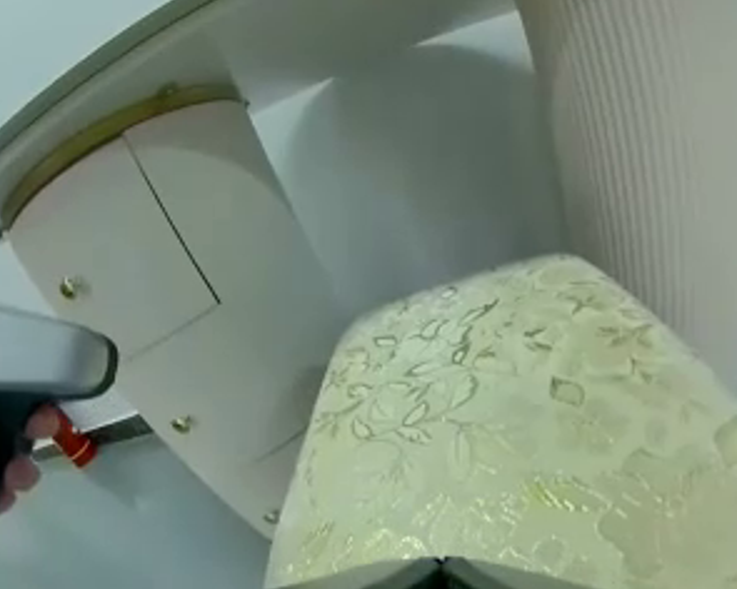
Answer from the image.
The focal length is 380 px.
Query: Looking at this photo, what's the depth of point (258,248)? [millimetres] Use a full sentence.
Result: The depth of point (258,248) is 541 millimetres.
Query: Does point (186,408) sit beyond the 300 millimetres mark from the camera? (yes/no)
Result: yes
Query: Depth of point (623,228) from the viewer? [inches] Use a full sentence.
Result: Seen from the camera, point (623,228) lies at a depth of 16.1 inches.
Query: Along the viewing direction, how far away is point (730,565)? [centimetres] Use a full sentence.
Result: Point (730,565) is at a depth of 6.7 centimetres.
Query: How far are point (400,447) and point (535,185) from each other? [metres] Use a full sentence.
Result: The distance from point (400,447) to point (535,185) is 0.785 metres.
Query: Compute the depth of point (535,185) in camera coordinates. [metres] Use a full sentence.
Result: Measured from the camera, point (535,185) is 0.803 metres away.
